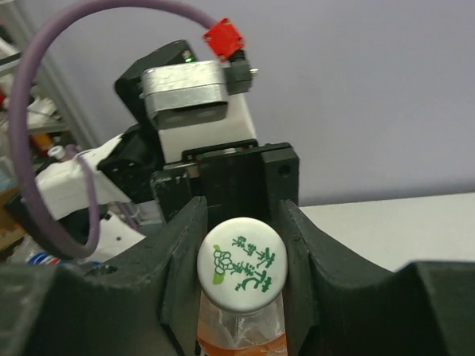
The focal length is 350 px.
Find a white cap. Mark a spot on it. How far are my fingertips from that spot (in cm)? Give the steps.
Where the fingertips would meet: at (242, 207), depth ≈ 14.9 cm
White cap: at (243, 252), depth ≈ 11.0 cm
Ahead = object depth − fingertip depth = 11.0 − 14.9 = -3.9 cm
Right of the fingertips ≈ 0.1 cm
Down from the fingertips ≈ 1.0 cm
Total distance = √(ahead² + right² + down²) = √((-3.9)² + 0.1² + 1.0²) = 4.0 cm
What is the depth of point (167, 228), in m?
0.107
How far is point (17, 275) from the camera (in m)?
0.034
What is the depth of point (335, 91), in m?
0.616
